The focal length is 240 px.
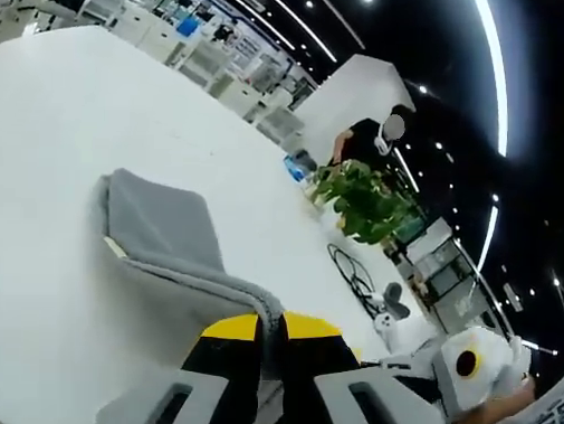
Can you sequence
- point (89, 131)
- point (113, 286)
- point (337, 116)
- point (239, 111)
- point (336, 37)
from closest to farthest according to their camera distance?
point (113, 286)
point (89, 131)
point (239, 111)
point (337, 116)
point (336, 37)

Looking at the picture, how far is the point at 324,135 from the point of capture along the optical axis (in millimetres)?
3207

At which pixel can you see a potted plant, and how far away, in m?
(367, 186), 0.799 m

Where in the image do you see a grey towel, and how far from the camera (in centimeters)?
(161, 219), 28.3 centimeters

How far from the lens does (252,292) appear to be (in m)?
0.122

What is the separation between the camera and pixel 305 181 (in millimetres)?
1033

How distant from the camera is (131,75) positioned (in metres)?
0.506

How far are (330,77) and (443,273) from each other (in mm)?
5070

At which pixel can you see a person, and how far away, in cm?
(362, 141), 176.4 cm

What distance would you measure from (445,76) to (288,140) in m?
2.519

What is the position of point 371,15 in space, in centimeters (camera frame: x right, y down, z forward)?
(133.8, -289.3, 240.2)

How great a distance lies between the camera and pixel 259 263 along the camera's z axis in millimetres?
428

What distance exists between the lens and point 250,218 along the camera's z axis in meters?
0.516

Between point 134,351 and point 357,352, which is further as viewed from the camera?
point 357,352

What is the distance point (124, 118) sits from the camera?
0.377m

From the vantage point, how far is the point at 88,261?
0.589 feet

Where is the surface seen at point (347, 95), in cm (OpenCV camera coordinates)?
(102.5, -179.0, 325.2)

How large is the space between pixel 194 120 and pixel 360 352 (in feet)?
2.544

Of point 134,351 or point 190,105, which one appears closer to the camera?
point 134,351

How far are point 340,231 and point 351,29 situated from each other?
12.656ft

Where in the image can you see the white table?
(32,135)
